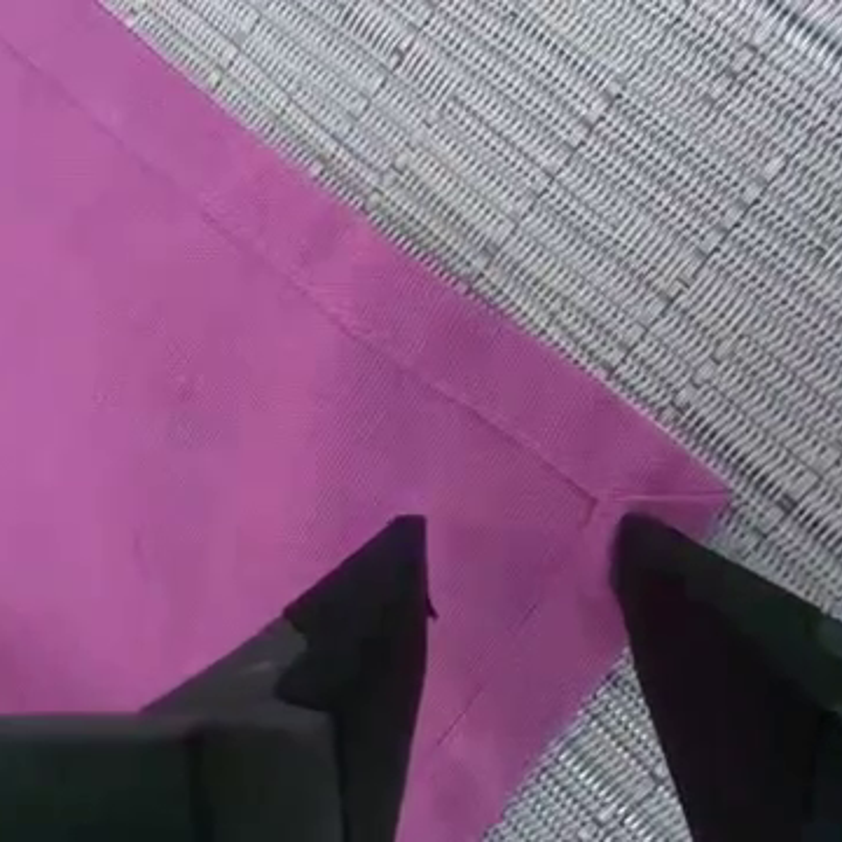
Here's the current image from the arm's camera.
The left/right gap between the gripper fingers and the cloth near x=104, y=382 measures 7.6 cm left.
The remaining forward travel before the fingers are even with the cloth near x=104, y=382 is 3.7 cm.
